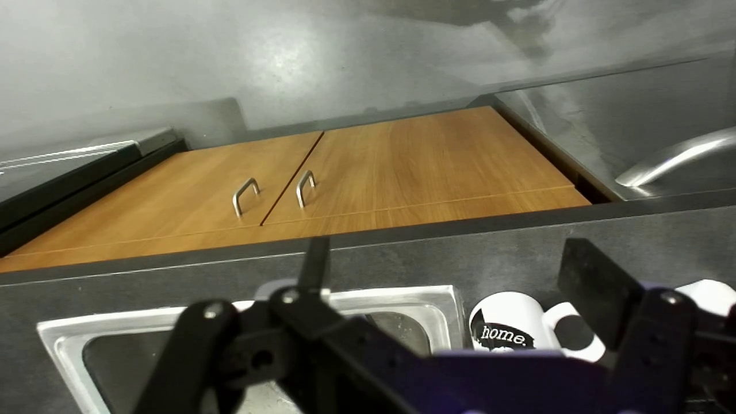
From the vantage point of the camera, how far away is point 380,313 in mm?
513

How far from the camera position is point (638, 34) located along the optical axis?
117.0 centimetres

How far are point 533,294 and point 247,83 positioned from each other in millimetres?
1098

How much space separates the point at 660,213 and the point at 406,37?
0.946 metres

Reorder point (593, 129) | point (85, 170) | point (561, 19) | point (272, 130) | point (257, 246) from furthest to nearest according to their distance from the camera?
point (272, 130) → point (561, 19) → point (85, 170) → point (593, 129) → point (257, 246)

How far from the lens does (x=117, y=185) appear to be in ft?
3.240

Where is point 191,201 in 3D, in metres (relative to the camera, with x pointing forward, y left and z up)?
(0.800, 0.336, 0.011)

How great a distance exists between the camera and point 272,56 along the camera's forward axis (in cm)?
125.9

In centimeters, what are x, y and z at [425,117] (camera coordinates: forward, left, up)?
(117.4, -15.8, 25.0)

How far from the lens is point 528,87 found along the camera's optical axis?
4.031 ft

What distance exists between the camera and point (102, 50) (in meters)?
1.282

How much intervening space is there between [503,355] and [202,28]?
137.6 centimetres

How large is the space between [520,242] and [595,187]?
0.513 feet

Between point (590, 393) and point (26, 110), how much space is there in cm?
176.3

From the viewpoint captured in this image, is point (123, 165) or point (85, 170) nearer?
point (85, 170)

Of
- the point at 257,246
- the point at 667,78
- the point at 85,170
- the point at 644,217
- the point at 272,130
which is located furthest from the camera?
the point at 272,130

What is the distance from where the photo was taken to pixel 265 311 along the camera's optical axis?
11.2cm

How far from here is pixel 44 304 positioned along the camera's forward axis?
0.530 m

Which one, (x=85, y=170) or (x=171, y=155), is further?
(x=171, y=155)

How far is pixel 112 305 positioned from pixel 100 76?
108.2 cm

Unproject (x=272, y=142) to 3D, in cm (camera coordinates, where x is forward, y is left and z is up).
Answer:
(117.8, 26.9, 18.0)

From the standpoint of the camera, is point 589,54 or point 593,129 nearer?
point 593,129

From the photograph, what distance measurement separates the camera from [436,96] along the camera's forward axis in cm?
127.4
